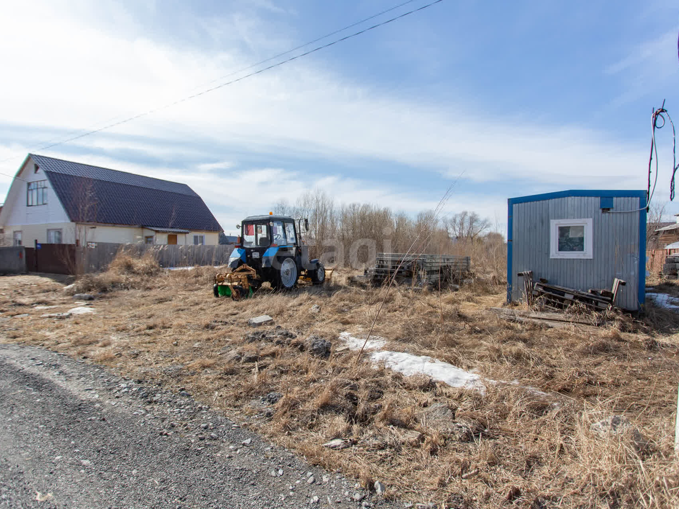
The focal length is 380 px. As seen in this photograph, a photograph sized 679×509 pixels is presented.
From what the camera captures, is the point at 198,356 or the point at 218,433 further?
the point at 198,356

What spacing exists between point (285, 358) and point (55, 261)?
676 inches

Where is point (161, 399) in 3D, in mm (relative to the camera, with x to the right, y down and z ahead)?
(-1775, 1448, 3762)

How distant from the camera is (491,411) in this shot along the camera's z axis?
3389 millimetres

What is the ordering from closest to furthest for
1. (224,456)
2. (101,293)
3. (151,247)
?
(224,456), (101,293), (151,247)

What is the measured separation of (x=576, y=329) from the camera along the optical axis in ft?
21.5

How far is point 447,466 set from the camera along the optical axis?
262cm

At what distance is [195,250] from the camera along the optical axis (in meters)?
22.2

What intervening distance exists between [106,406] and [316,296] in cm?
658

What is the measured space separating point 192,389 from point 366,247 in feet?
68.1

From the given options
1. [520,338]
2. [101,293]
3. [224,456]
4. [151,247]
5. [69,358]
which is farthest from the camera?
[151,247]

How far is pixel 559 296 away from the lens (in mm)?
8099

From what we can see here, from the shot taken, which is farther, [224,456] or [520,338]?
[520,338]

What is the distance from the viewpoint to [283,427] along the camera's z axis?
126 inches

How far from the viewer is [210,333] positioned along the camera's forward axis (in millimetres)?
6363

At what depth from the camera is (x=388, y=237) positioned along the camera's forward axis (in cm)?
2428

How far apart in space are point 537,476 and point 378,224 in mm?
22664

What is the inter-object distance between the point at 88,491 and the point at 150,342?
12.4 feet

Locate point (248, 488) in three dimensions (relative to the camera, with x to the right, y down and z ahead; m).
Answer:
(-0.59, 1.50, 2.43)

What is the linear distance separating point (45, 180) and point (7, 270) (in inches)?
270

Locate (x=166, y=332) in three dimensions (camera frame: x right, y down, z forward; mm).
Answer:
(-2961, 1334, 6479)

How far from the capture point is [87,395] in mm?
3850

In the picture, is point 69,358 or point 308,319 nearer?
point 69,358
